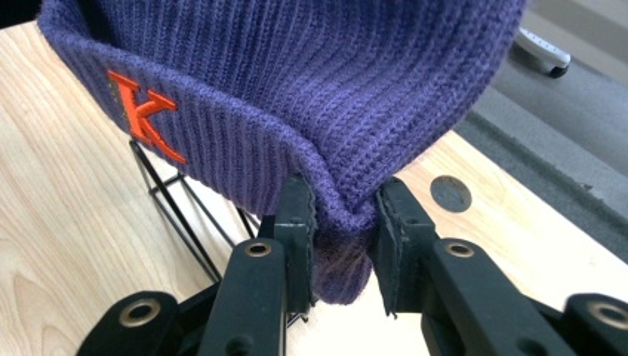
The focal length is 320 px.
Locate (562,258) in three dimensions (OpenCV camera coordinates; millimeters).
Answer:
(267, 87, 343)

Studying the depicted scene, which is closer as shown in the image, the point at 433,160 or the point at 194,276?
the point at 194,276

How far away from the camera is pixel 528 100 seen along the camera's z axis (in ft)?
4.488

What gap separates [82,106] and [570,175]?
1455mm

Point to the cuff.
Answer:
(311, 111)

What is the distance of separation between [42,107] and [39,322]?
24.6cm

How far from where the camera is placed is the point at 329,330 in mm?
279

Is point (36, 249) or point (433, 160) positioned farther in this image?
point (433, 160)

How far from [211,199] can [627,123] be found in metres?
1.779

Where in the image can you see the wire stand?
(178, 200)

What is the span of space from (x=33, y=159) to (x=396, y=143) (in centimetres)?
40.4

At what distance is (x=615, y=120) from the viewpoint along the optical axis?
1359mm

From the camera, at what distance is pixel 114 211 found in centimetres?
31.4

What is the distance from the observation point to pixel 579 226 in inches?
42.17

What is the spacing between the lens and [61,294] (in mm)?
270

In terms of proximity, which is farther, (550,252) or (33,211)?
(550,252)

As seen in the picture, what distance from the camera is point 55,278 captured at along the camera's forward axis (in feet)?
0.907

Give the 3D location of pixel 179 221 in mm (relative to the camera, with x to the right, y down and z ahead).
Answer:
(-131, 43, 316)

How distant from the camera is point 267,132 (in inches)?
3.53
